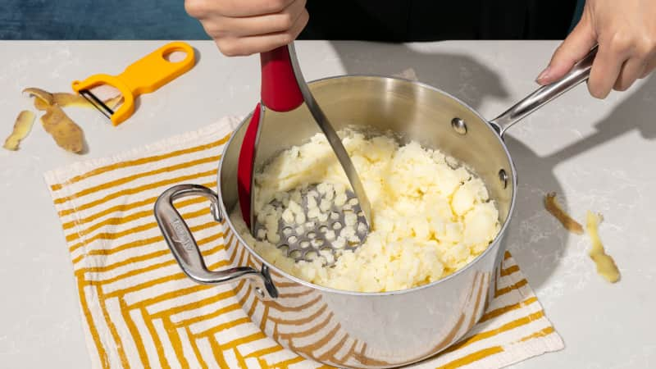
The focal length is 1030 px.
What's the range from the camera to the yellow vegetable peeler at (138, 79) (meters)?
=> About 0.902 m.
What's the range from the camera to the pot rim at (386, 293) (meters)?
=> About 0.645 m.
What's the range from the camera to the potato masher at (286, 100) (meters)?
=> About 0.701 m.
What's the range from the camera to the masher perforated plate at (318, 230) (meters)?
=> About 0.794 m.
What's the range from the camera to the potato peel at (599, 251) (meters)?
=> About 0.787 m.
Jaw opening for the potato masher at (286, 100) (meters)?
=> About 0.080 m.
